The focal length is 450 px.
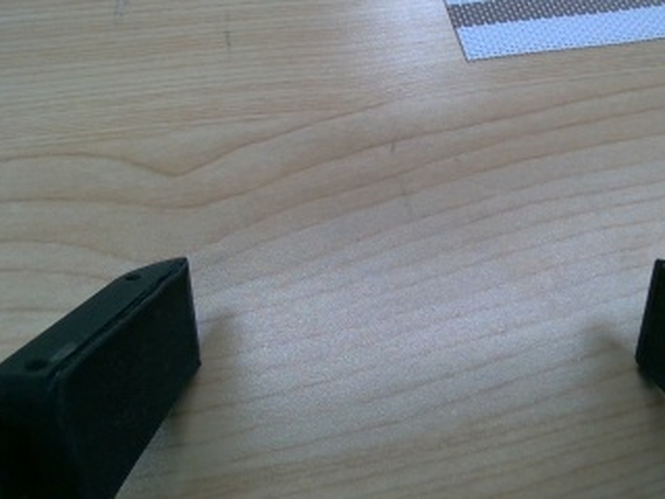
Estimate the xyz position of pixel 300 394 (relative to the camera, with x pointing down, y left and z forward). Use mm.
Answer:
(31, 7, 96)

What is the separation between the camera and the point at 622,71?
5.00 inches

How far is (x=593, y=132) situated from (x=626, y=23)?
49 millimetres

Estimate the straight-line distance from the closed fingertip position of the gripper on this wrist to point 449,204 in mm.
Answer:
21

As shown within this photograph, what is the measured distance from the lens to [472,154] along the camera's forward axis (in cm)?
11.9

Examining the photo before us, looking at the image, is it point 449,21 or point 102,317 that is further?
point 449,21

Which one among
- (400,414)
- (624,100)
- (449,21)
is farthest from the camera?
(449,21)

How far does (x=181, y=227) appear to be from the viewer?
11.7 cm

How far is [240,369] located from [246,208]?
40 millimetres

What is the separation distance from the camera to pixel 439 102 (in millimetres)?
128

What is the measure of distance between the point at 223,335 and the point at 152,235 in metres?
0.033

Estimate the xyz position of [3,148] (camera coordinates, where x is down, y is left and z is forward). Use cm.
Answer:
(-2.8, 9.0, 13.3)

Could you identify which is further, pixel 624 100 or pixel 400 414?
pixel 624 100

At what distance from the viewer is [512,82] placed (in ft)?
0.422

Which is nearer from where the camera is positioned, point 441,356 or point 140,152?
point 441,356

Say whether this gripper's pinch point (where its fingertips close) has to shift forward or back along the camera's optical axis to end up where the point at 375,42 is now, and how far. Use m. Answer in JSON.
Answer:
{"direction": "forward", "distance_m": 0.029}

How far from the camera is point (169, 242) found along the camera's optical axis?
0.115 meters

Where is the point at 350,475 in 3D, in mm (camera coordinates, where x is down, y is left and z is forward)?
(44, -4, 89)

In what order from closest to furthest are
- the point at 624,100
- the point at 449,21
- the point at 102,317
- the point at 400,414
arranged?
the point at 102,317, the point at 400,414, the point at 624,100, the point at 449,21

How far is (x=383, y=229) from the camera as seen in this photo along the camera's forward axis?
0.111 m

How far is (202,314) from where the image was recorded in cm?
10.6

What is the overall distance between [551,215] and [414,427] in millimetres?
62

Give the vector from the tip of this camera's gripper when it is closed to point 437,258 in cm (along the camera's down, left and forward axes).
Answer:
(-0.5, -0.4, -0.6)

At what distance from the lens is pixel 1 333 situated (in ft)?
0.356

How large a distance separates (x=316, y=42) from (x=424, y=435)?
118 mm

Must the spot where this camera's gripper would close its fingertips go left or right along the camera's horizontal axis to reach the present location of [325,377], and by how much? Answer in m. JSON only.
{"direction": "left", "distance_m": 0.022}

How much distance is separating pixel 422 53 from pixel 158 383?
117mm
